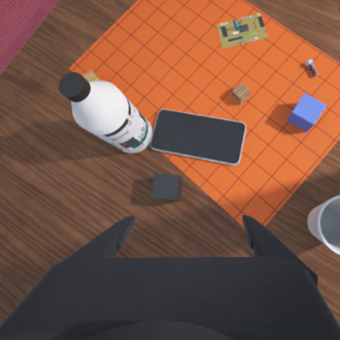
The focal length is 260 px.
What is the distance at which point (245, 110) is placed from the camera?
42.9 centimetres

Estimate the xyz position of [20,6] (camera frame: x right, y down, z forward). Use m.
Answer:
(-0.790, -0.882, 1.470)

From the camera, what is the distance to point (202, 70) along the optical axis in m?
0.46

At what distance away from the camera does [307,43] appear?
421mm

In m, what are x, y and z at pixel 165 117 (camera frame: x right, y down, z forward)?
(-0.005, -0.093, 0.453)

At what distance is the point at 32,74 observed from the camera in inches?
21.44

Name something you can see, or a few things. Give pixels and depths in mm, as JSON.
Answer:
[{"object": "cube", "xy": [167, 187], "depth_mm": 400}, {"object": "card", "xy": [241, 31], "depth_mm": 454}, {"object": "bottle", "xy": [106, 112], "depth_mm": 329}, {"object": "block", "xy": [240, 93], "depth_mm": 413}, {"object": "phone", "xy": [199, 136], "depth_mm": 433}, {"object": "bolt", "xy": [311, 67], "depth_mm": 403}]

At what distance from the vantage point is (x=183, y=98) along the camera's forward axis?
1.509 ft

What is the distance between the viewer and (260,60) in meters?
0.44

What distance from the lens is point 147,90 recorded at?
18.86 inches

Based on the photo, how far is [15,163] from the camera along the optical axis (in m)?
0.52

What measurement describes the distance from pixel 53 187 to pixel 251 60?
42.1 centimetres
